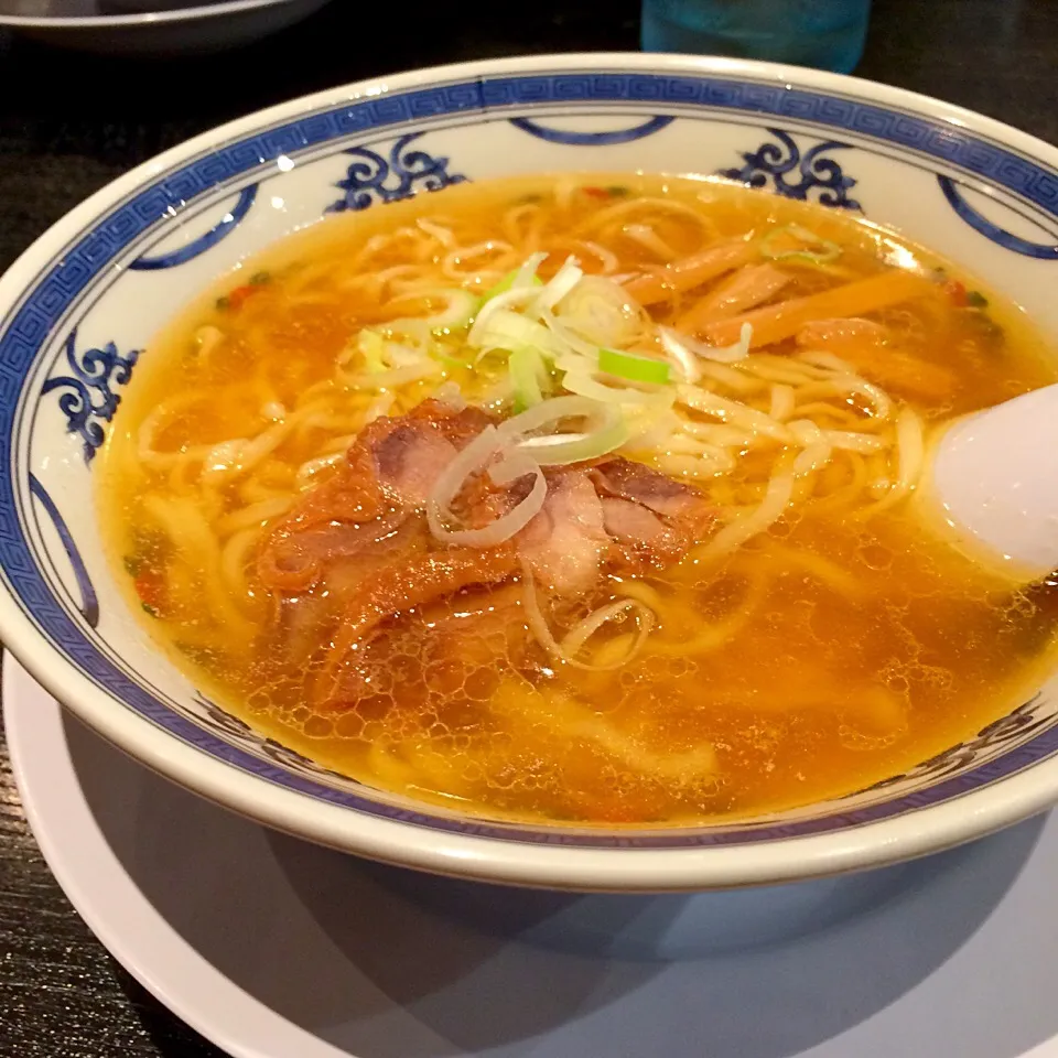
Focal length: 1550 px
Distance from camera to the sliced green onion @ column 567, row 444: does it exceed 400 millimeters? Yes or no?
No
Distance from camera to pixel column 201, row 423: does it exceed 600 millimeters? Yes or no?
No
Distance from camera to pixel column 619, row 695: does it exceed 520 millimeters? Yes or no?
No
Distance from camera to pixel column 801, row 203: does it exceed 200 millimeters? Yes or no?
Yes
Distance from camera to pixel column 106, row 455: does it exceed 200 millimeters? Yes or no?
Yes
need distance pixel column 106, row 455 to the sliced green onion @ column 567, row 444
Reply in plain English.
The 3D distance between pixel column 106, row 455 and the sliced green onion @ column 567, row 444 comes to 0.086 meters.
